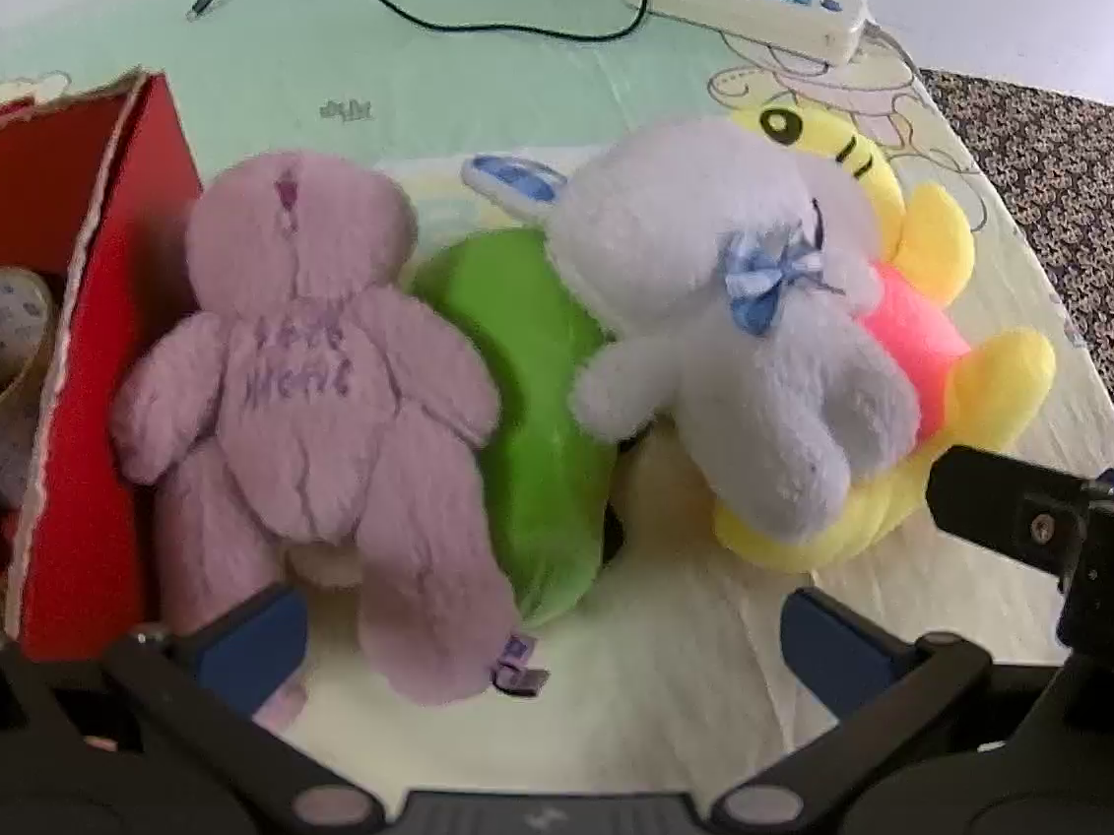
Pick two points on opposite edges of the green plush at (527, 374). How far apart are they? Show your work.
True size ≈ 11.7 cm
Edge pixels: (481, 233), (594, 580)
Apparent size = √((594 - 481)² + (580 - 233)²) = 365 px
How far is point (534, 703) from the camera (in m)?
0.228
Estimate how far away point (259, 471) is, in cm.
17.3
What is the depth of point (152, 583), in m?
0.181
